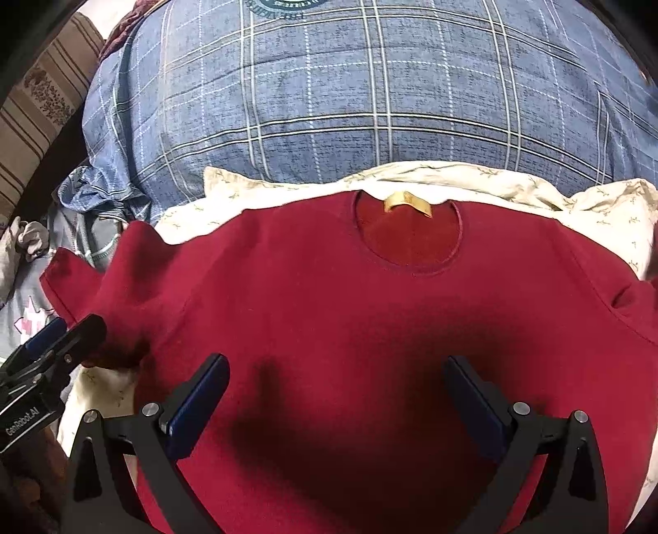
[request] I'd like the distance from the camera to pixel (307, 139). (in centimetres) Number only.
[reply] 25.2
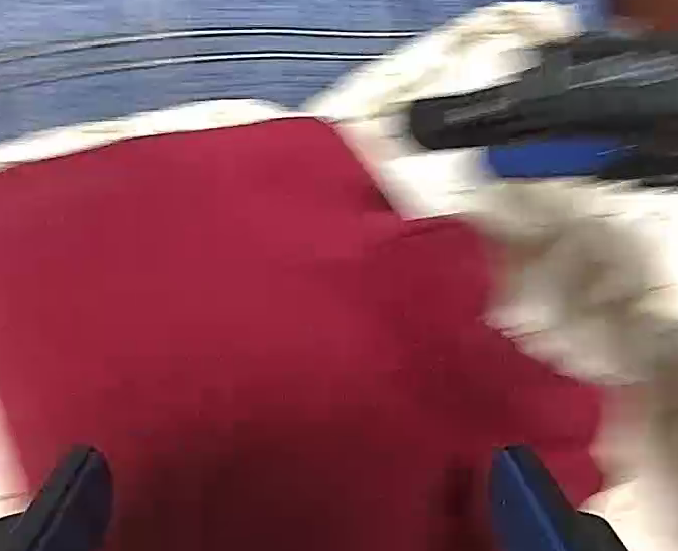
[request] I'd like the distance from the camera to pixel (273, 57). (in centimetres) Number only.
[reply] 38.1
